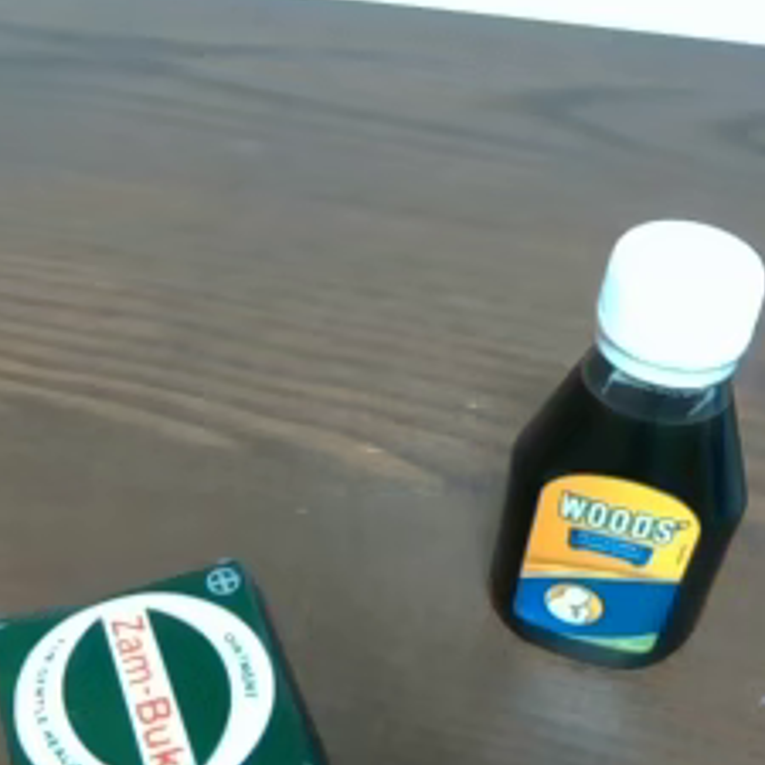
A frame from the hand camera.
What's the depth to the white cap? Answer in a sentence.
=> The camera's distance to the white cap comes out to 21.5 centimetres.
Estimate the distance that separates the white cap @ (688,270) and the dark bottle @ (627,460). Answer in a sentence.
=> distance from the white cap @ (688,270) to the dark bottle @ (627,460) is roughly 4.3 centimetres
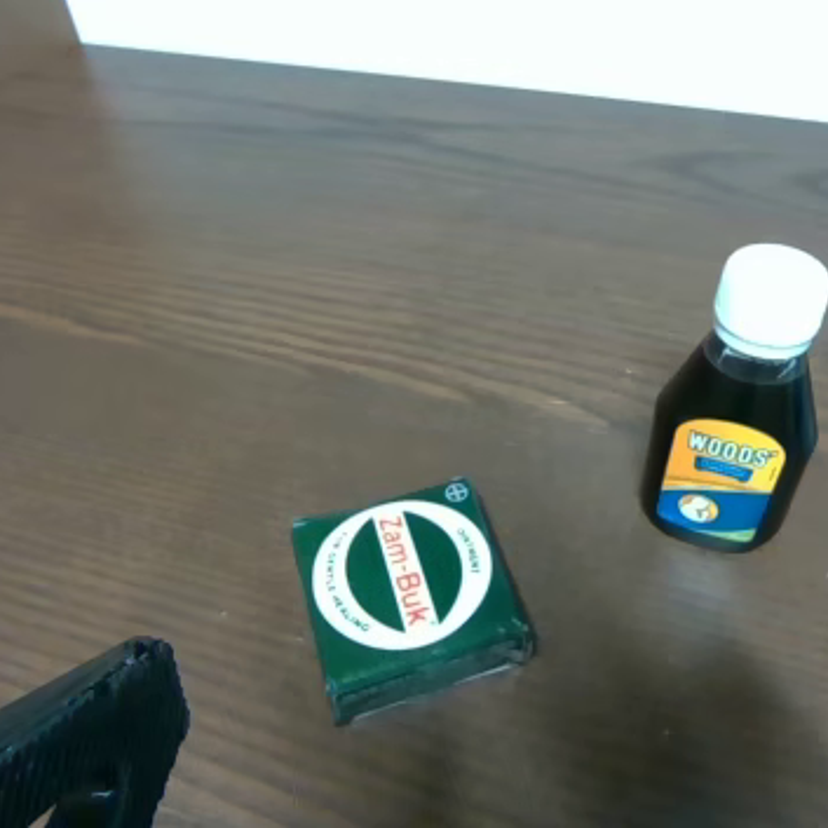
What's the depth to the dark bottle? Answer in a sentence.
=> The camera's distance to the dark bottle comes out to 23.6 centimetres.
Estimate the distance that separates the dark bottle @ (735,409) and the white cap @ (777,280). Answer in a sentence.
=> distance from the dark bottle @ (735,409) to the white cap @ (777,280) is roughly 4.3 centimetres
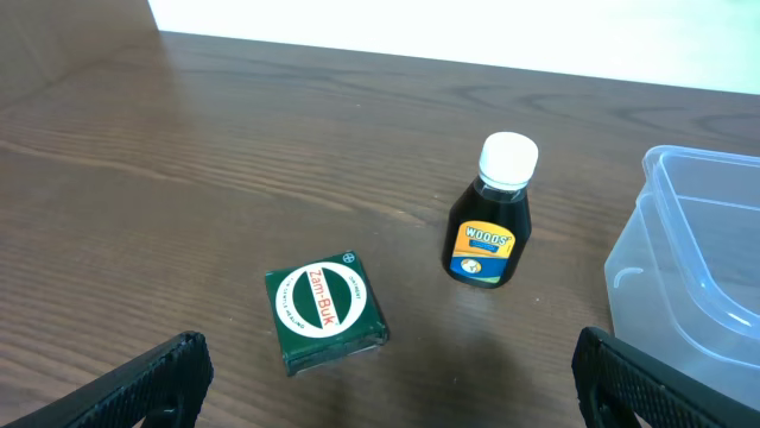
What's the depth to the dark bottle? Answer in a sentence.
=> The camera's distance to the dark bottle comes out to 23.6 centimetres.
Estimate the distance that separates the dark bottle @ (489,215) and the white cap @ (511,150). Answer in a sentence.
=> distance from the dark bottle @ (489,215) to the white cap @ (511,150) is roughly 4.3 centimetres
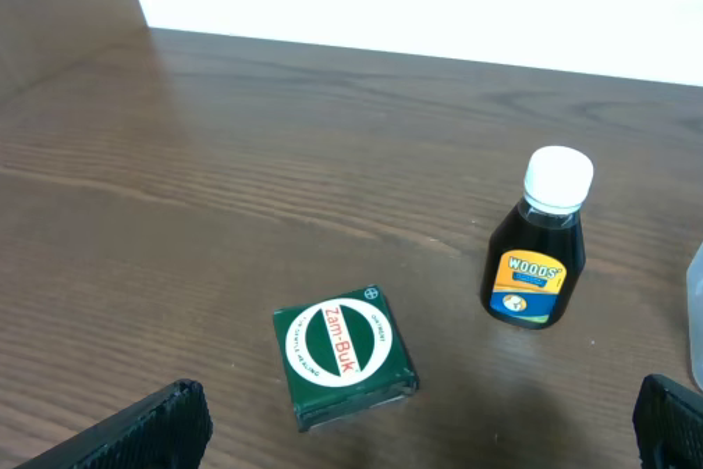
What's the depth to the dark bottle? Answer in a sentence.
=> The camera's distance to the dark bottle comes out to 23.6 centimetres.
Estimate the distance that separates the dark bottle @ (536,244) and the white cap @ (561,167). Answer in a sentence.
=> distance from the dark bottle @ (536,244) to the white cap @ (561,167) is roughly 4.3 centimetres
